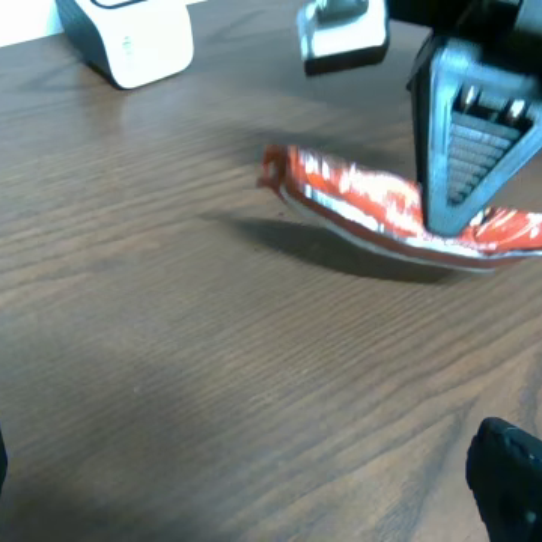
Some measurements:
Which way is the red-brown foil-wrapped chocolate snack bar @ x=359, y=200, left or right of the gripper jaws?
Right.

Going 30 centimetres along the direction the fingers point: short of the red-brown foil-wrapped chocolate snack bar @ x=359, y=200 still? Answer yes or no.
No.

